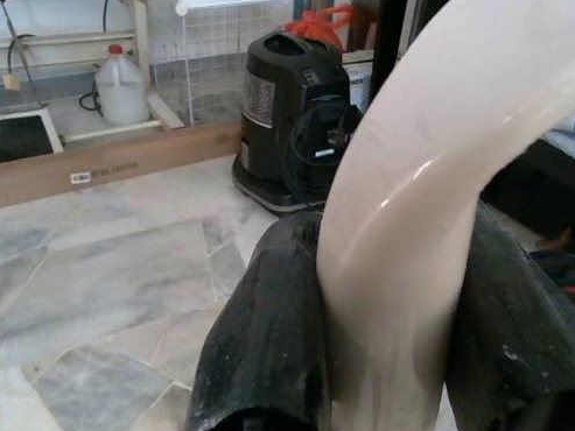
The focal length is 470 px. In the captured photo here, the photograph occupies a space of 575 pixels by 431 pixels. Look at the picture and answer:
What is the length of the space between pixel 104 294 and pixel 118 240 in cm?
18.1

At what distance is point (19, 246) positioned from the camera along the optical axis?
46.52 inches

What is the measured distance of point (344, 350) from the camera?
70 millimetres

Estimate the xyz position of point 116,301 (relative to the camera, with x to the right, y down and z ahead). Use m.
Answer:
(-0.370, 0.186, 1.052)

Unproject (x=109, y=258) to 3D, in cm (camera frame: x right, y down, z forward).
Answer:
(-42.2, 10.2, 115.8)

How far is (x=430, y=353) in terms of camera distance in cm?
6.9

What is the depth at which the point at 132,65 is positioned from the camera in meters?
1.588

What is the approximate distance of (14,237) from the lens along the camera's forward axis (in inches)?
47.56

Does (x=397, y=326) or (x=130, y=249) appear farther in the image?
(x=130, y=249)

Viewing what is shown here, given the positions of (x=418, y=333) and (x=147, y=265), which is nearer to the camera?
(x=418, y=333)

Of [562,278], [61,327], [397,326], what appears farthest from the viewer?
[61,327]

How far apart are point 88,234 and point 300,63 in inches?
26.55

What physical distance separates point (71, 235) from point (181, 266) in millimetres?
303

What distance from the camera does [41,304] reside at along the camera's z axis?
1038 millimetres

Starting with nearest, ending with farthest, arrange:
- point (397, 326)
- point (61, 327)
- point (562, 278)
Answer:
point (397, 326)
point (562, 278)
point (61, 327)

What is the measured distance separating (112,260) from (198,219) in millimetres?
244

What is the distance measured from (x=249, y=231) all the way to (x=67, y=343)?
1.621ft

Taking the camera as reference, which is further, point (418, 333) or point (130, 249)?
point (130, 249)

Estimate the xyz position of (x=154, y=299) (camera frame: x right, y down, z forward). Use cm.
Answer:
(-28.9, 18.5, 105.8)

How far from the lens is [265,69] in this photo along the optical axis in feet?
3.799

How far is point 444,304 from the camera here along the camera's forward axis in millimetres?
64

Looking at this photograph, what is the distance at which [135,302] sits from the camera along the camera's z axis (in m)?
1.050
